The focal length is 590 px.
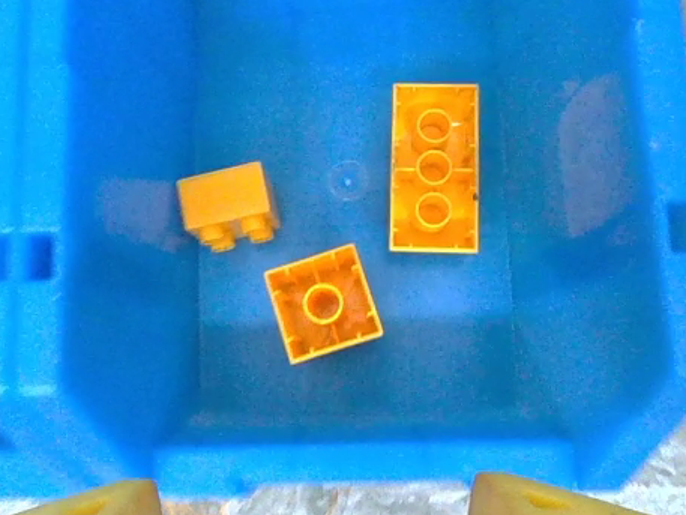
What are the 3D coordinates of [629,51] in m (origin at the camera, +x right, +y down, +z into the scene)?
(0.066, -0.047, 0.141)

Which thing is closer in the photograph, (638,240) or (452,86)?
(638,240)

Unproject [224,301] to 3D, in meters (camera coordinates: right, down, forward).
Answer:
(-0.048, 0.018, 0.235)

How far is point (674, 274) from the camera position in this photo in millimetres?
127

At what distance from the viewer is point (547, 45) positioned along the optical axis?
0.193m

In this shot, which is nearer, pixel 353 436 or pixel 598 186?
pixel 598 186

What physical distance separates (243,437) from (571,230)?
122 millimetres

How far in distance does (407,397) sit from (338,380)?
0.090 feet

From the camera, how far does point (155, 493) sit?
0.087 metres

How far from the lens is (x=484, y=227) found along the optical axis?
23.8 cm

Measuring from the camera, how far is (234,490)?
0.570 ft

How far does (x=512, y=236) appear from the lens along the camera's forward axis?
0.230 meters

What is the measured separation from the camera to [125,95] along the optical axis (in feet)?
0.569

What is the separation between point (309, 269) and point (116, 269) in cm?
6.4

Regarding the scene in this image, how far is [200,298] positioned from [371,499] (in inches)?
4.11

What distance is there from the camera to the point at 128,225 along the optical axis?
0.169 meters

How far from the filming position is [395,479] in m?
0.174

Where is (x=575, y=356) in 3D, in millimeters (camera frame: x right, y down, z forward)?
(67, 29, 172)

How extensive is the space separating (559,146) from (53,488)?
0.189 metres

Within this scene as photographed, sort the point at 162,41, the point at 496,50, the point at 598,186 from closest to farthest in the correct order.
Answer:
the point at 598,186 < the point at 162,41 < the point at 496,50

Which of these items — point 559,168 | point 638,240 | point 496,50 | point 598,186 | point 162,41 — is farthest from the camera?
point 496,50

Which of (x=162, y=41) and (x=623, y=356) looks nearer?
(x=623, y=356)

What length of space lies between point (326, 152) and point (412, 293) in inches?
2.67
